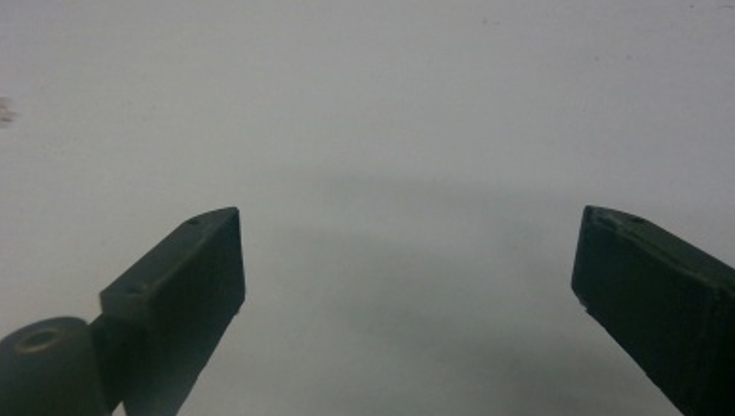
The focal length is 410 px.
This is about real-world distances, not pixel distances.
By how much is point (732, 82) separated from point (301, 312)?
184mm

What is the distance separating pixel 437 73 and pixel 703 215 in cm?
11.3

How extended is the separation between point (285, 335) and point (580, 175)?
0.117 metres

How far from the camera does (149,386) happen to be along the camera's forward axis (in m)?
0.064

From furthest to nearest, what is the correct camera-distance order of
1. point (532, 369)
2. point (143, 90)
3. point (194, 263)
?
point (143, 90)
point (532, 369)
point (194, 263)

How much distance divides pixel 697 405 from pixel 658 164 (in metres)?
0.106

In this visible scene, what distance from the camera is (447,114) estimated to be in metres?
0.171

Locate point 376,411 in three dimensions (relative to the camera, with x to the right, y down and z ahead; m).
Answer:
(0.003, 0.060, 0.122)

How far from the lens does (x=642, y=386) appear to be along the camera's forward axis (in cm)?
11.4

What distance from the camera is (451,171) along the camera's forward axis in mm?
158

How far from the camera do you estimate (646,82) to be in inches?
6.42

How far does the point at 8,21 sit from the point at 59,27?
0.048m

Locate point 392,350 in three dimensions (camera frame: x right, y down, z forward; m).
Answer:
(0.008, 0.045, 0.129)

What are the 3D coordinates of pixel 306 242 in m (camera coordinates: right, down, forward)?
(-0.022, 0.013, 0.153)

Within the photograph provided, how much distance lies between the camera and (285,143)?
0.584 feet

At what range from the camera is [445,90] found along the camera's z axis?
0.584 ft

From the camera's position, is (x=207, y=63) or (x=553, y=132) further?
(x=207, y=63)

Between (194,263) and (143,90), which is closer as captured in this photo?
(194,263)

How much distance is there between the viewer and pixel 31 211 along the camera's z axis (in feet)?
0.602

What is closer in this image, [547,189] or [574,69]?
[547,189]

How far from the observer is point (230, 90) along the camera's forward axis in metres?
0.201

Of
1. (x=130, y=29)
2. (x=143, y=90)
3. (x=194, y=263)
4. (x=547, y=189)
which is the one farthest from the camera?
(x=130, y=29)

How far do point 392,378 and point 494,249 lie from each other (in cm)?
5.4
